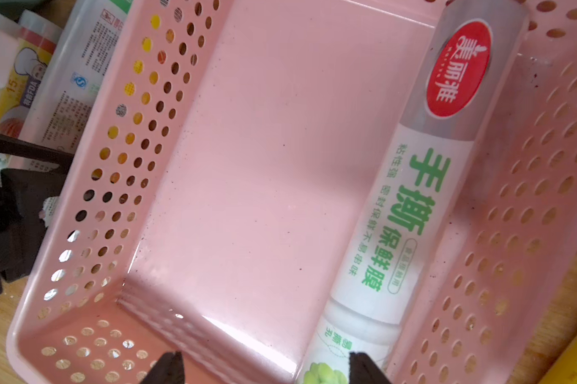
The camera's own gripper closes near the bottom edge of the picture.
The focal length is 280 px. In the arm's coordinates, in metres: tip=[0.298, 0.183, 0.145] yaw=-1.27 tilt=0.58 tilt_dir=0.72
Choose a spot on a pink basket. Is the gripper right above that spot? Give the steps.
Pink basket: pixel (267, 63)
Where the gripper would land: (316, 290)
Gap right in the image ≈ -0.040 m
Gap up in the image ≈ 0.172 m
Image right, in the arm's axes = (cos(yaw), sin(yaw)) = (cos(-1.27), sin(-1.27)) = (0.296, -0.955)
Image up, in the arm's axes = (-sin(yaw), cos(yaw)) = (0.955, 0.296)
Move = gap right × image right + gap up × image up = -0.040 × (0.296, -0.955) + 0.172 × (0.955, 0.296) = (0.152, 0.089) m
Goal = tip + move = (0.298, 0.183) + (0.152, 0.089) = (0.450, 0.272) m
Distance to move = √(0.152² + 0.089²) = 0.176 m
Lined up (within 0.02 m)? 0.176 ≥ 0.02, so no
